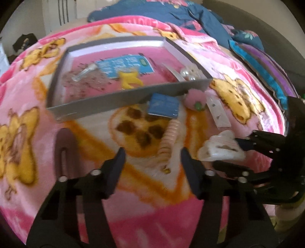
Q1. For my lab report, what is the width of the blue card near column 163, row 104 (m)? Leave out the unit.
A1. 0.044

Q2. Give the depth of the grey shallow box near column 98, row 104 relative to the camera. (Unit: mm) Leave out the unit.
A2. 152

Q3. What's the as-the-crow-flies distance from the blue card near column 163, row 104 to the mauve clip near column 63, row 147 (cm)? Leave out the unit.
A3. 14.7

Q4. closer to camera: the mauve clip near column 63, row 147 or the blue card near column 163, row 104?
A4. mauve clip

